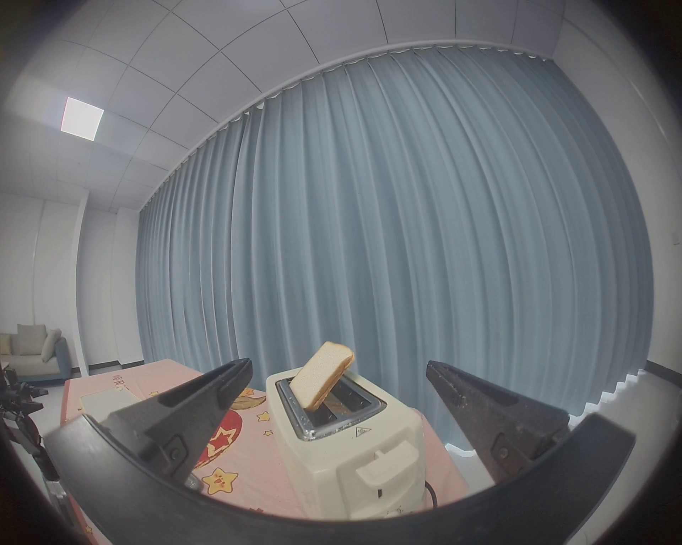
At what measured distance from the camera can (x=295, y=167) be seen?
107.8 centimetres

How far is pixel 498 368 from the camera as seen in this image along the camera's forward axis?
0.672 metres

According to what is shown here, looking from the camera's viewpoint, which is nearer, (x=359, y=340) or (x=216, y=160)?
(x=359, y=340)

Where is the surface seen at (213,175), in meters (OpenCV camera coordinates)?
(-1.205, -0.927, 1.419)

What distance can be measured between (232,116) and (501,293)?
8.661ft

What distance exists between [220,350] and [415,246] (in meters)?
1.525

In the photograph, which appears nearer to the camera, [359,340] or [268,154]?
[359,340]

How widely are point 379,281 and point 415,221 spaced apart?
13.55 inches

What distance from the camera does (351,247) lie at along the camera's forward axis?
36.76 inches

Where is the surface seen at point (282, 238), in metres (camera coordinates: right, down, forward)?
(-0.341, -0.202, 1.053)

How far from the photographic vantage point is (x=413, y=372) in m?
0.812

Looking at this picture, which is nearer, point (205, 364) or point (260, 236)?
point (260, 236)

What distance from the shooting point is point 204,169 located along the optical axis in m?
1.499

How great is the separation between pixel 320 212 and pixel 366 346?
0.767 meters

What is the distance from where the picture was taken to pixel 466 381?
6.3cm

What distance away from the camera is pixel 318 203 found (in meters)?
1.016

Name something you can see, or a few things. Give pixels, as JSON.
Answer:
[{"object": "cream toaster", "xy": [348, 444]}]

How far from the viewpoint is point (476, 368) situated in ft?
2.300
